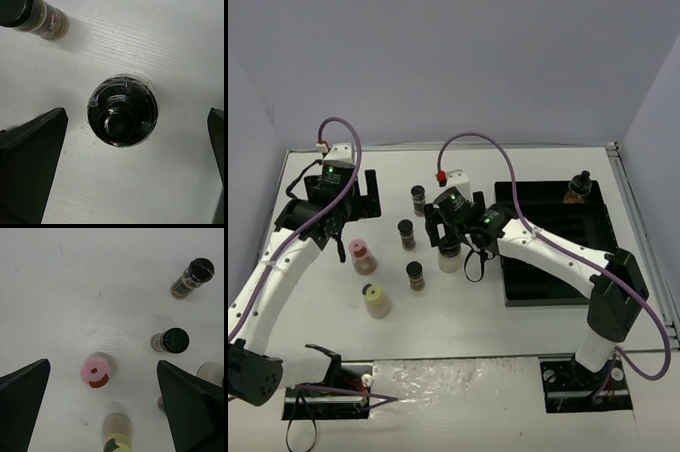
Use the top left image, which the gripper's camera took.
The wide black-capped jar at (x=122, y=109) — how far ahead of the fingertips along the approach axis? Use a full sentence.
The along-axis distance from the fingertips to the wide black-capped jar at (x=122, y=109) works out to 1.1 cm.
